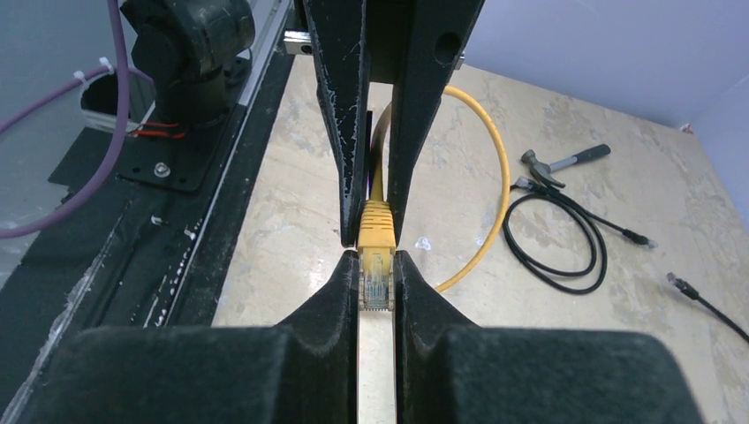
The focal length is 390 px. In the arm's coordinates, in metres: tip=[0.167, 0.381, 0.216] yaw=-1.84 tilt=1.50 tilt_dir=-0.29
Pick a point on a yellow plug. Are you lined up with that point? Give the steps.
Yellow plug: at (375, 245)
Going straight down, the gripper lands at: (376, 285)
Gap right in the image ≈ -0.006 m
Gap up in the image ≈ 0.003 m
Image right, in the arm's axes = (cos(yaw), sin(yaw)) = (cos(-1.84), sin(-1.84)) = (-0.266, -0.964)
Image up, in the arm's axes = (-sin(yaw), cos(yaw)) = (0.964, -0.266)
Move = gap right · image right + gap up · image up = -0.006 · (-0.266, -0.964) + 0.003 · (0.964, -0.266) = (0.004, 0.005) m
New position = tip + move = (0.167, 0.381) + (0.004, 0.005) = (0.171, 0.386) m
Length of the move = √(0.004² + 0.005²) = 0.006 m
Lined up (within 0.02 m)? 0.006 < 0.02, so yes
